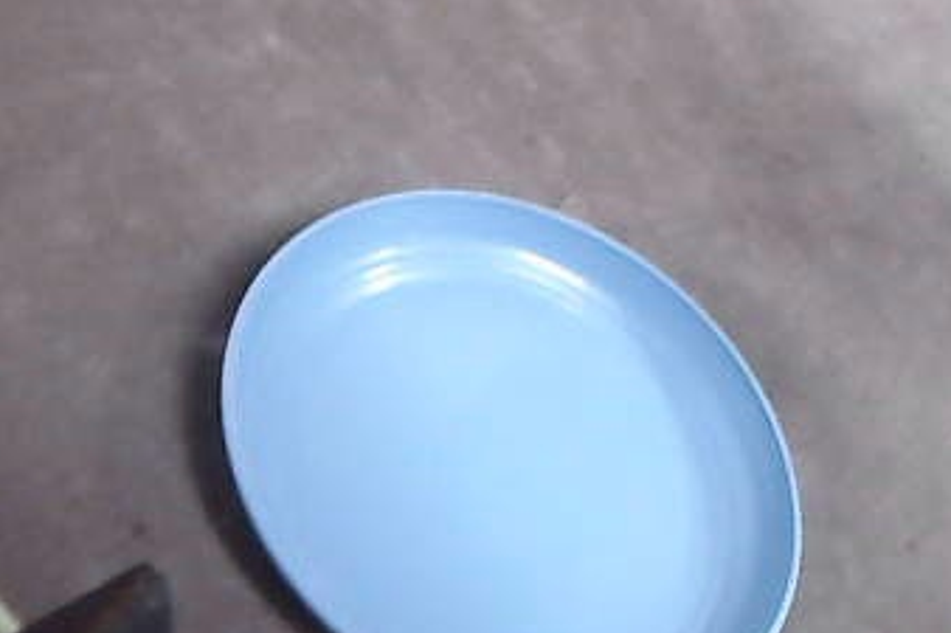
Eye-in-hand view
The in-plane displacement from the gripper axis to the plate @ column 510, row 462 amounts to 5 centimeters left and 13 centimeters down.
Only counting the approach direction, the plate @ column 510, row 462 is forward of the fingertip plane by 27 centimeters.
